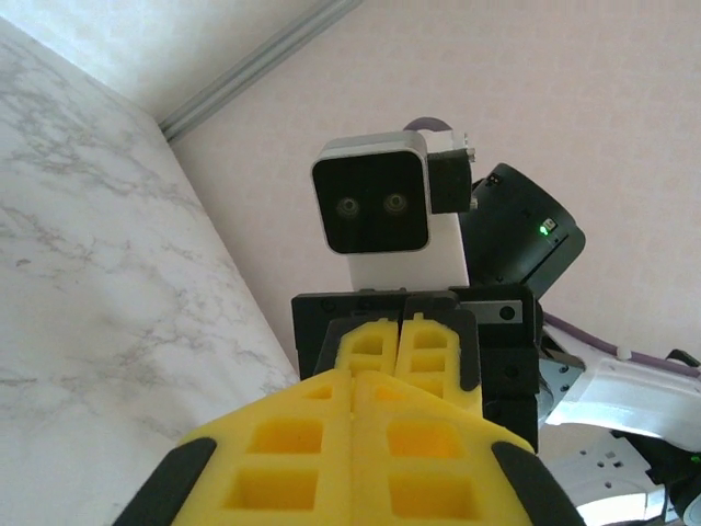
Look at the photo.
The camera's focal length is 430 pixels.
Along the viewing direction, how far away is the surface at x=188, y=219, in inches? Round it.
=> Approximately 27in.
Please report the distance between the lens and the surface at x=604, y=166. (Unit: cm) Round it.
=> Depth: 71cm.
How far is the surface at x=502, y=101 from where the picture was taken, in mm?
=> Close to 751mm.
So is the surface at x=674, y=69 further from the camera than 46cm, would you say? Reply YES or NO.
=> YES
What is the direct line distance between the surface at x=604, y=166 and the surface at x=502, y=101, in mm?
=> ~202mm
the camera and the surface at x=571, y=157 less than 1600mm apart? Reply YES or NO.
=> YES
